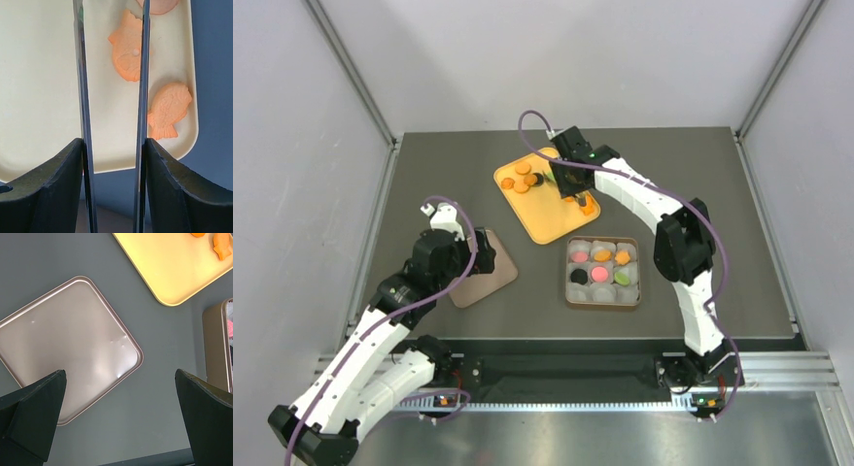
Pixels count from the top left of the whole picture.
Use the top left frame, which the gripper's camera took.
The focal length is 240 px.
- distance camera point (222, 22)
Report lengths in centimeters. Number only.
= 22.2
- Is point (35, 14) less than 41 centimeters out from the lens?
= yes
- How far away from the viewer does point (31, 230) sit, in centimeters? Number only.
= 5.7
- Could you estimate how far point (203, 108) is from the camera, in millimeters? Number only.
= 245
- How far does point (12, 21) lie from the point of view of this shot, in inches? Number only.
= 8.6
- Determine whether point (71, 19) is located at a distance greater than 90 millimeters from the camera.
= yes
